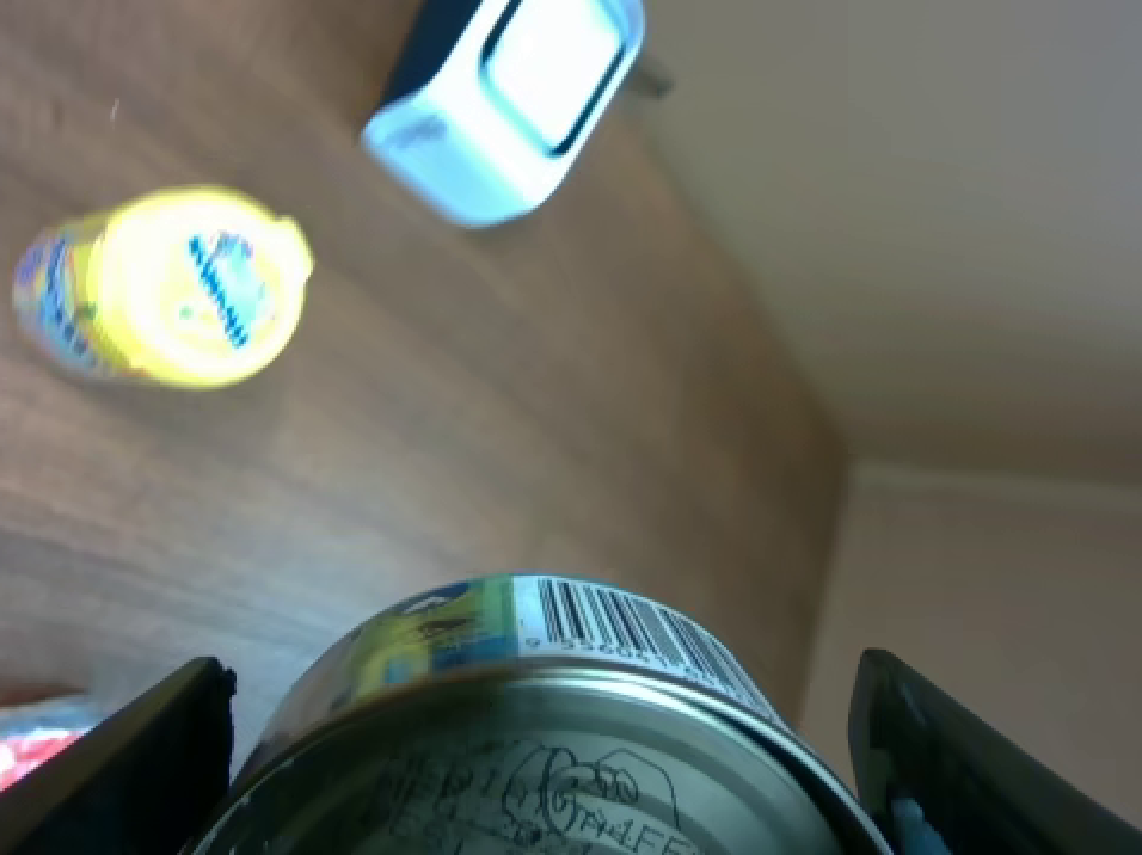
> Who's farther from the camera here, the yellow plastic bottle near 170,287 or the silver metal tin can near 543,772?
Looks like the yellow plastic bottle.
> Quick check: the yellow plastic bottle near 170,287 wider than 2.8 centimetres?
Yes.
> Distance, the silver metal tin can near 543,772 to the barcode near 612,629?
Somewhere around 1.8 centimetres.
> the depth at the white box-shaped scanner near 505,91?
I'd say 35.6 centimetres.
